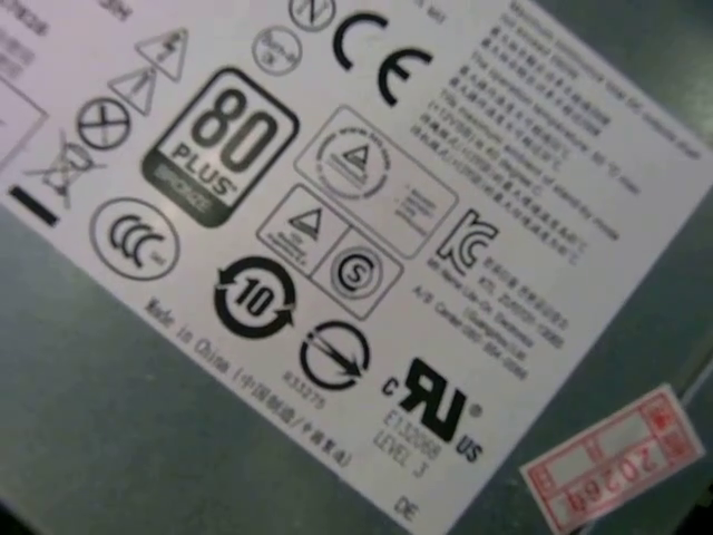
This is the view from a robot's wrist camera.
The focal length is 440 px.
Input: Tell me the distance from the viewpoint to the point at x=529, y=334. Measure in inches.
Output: 1.5 inches.
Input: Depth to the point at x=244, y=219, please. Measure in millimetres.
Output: 37 millimetres.
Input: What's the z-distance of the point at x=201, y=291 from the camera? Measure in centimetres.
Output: 3.7 centimetres.
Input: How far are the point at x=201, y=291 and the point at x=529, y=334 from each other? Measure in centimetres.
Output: 2.8 centimetres.
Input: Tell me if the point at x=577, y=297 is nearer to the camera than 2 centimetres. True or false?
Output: False.
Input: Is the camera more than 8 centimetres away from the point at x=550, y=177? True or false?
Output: False.
